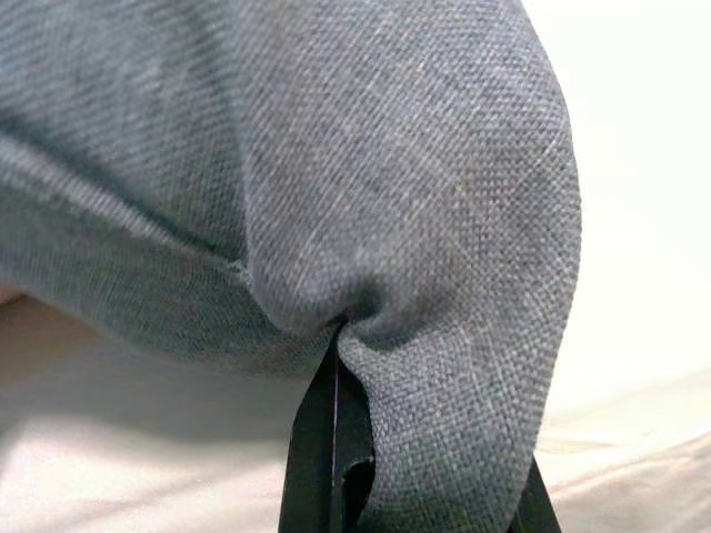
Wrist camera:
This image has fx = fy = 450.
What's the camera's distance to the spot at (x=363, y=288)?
Roughly 64 mm from the viewpoint.
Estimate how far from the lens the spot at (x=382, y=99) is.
The depth is 62 mm.
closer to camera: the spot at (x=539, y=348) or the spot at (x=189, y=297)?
It's the spot at (x=539, y=348).
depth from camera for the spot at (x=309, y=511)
About 60 mm.
